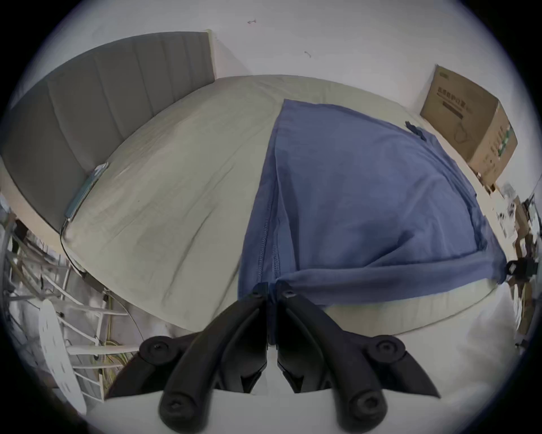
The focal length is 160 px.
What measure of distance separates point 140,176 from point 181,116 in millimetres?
250

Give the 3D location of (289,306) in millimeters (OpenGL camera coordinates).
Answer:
(10, -47, -76)

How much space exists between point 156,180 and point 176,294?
6.60 inches

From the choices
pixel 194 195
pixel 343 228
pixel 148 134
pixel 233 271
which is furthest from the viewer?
pixel 148 134

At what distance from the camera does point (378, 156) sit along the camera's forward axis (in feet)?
0.762

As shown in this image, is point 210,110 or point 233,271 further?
point 210,110

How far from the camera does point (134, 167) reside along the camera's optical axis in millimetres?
217

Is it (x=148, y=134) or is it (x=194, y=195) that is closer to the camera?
(x=194, y=195)

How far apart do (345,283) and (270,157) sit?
7.07 inches

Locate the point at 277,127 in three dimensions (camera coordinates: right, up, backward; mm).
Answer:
(12, 169, -270)

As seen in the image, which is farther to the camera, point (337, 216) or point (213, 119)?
point (213, 119)

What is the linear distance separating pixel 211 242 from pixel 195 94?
70.2cm

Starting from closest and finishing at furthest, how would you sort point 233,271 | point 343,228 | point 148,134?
point 233,271 → point 343,228 → point 148,134

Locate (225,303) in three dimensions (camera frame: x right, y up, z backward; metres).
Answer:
(-0.037, -0.069, -0.115)

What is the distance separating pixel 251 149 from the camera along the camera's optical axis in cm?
22.6

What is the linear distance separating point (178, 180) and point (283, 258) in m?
0.171

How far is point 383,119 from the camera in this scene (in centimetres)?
36.7

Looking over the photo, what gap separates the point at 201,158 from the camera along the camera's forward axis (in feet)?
0.711

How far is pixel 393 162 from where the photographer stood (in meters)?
0.227

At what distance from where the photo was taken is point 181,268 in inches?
5.05

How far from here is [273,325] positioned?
88mm

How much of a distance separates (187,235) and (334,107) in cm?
47.6

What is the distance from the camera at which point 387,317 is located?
0.353 feet
